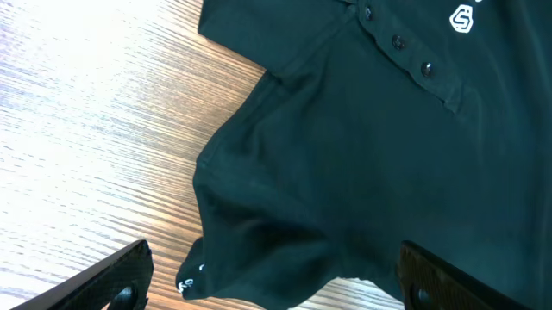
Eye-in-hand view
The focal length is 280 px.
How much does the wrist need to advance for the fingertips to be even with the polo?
16.5 centimetres
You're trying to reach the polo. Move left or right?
Right
